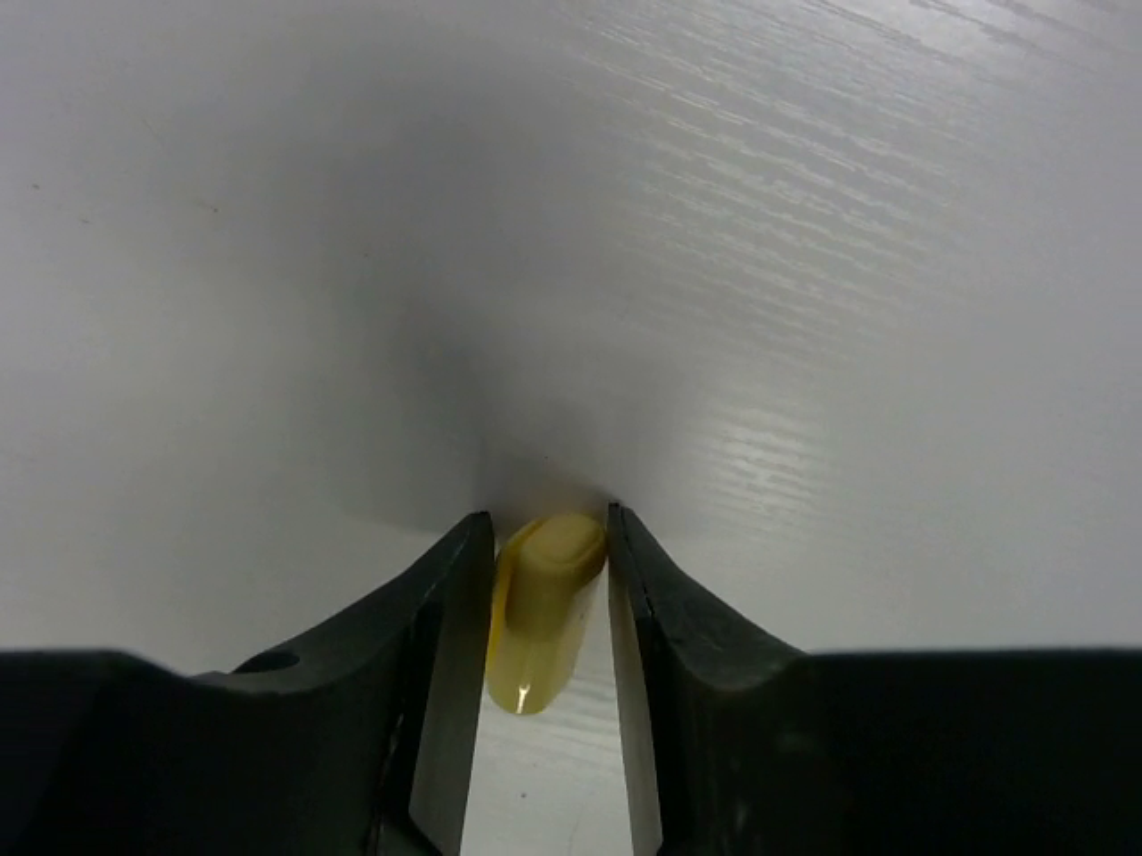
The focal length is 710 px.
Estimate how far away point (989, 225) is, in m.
0.120
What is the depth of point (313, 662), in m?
0.072
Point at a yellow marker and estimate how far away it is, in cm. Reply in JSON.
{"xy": [554, 560], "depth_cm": 13.6}
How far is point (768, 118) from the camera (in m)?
0.113
